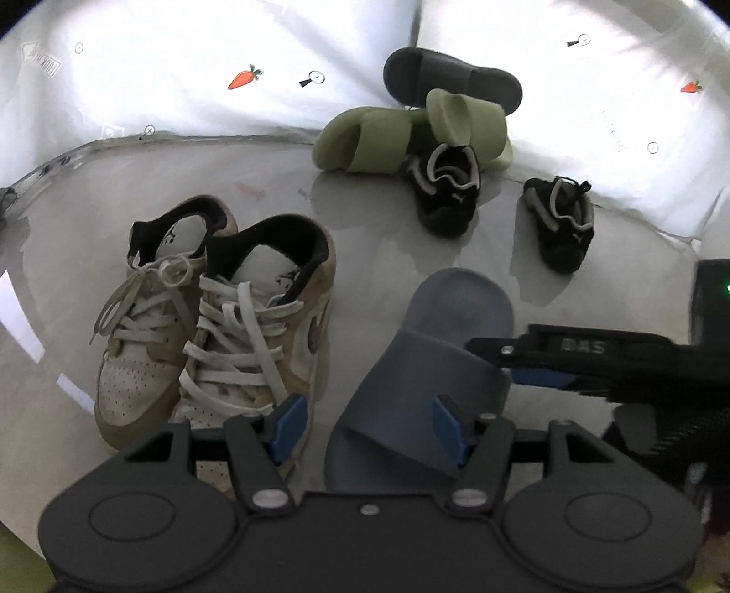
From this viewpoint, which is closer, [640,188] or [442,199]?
[442,199]

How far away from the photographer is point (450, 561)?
0.044m

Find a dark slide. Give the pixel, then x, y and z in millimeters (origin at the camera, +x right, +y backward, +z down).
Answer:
(451, 77), at (125, -424, -367)

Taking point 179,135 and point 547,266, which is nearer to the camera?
point 547,266

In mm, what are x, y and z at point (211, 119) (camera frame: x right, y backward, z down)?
(-306, -528, -376)

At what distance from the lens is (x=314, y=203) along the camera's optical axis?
0.436 m

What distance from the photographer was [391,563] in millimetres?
44

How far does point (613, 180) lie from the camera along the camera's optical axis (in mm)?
566

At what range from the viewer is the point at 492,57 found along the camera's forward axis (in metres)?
0.428

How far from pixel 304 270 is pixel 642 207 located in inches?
32.41

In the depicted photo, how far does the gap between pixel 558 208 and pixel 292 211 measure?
1.183 ft

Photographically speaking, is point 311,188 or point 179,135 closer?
point 311,188

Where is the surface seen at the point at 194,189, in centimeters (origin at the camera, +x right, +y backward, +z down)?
(-26.4, -44.1, -18.8)

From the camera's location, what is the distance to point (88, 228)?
14.66 inches

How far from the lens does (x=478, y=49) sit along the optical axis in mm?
419

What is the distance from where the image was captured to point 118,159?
1.659 feet

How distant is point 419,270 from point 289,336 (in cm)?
20.3

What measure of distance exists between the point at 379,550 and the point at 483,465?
35 millimetres

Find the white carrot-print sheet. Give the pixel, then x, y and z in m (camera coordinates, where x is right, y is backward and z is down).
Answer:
(182, 82), at (-0.353, -0.457, -0.438)
